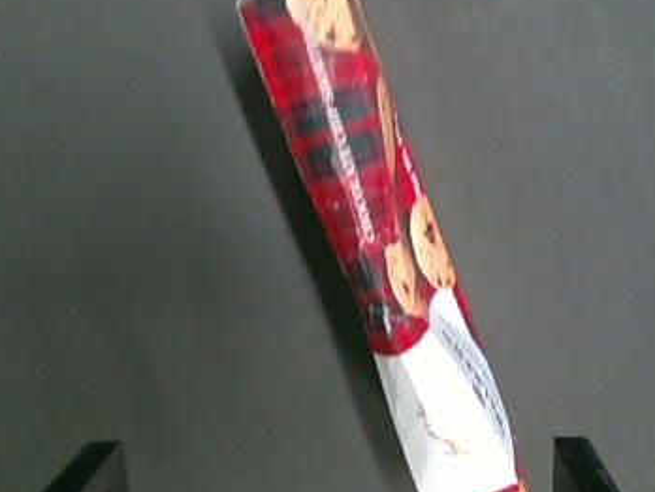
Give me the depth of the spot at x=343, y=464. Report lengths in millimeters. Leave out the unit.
386
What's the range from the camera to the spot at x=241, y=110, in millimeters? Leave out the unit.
361
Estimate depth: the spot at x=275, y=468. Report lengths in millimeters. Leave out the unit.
388
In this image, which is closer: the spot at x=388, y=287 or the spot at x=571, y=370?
spot at x=388, y=287
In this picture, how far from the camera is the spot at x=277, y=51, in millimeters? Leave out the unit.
272
